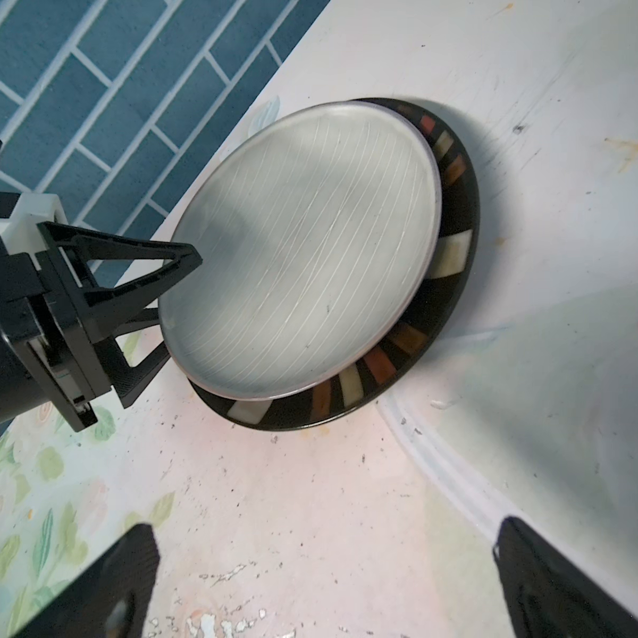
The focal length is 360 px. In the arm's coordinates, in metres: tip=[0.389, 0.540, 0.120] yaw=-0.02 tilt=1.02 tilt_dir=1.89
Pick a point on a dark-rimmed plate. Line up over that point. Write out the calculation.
Dark-rimmed plate: pixel (453, 221)
Spot straight below the gripper: (417, 532)
Offset right in the picture ≈ 0.046 m
Offset up in the picture ≈ 0.139 m
Picture right, in the arm's axes = (cos(yaw), sin(yaw)) = (cos(-0.02), sin(-0.02)) = (1.000, -0.020)
Picture up, in the arm's axes = (-sin(yaw), cos(yaw)) = (0.020, 1.000)
Move = offset right × picture right + offset up × picture up = 0.046 × (1.000, -0.020) + 0.139 × (0.020, 1.000) = (0.049, 0.138) m
New position = tip + move = (0.389, 0.540) + (0.049, 0.138) = (0.438, 0.678) m
Distance to move = √(0.049² + 0.138²) = 0.146 m
Lined up to begin with (within 0.02 m)? 0.146 ≥ 0.02, so no
